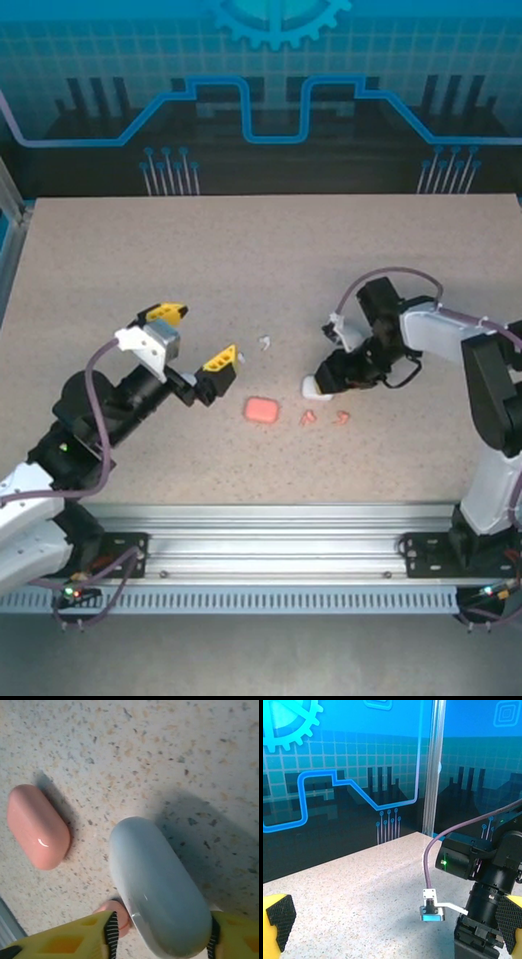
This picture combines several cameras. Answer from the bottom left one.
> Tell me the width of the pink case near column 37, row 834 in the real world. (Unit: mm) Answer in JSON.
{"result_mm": 59}
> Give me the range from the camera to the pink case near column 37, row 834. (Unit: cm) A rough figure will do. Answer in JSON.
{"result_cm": 14}
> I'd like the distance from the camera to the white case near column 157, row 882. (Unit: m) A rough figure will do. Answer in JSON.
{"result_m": 0.08}
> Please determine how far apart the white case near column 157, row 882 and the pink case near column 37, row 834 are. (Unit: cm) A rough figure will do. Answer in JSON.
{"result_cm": 10}
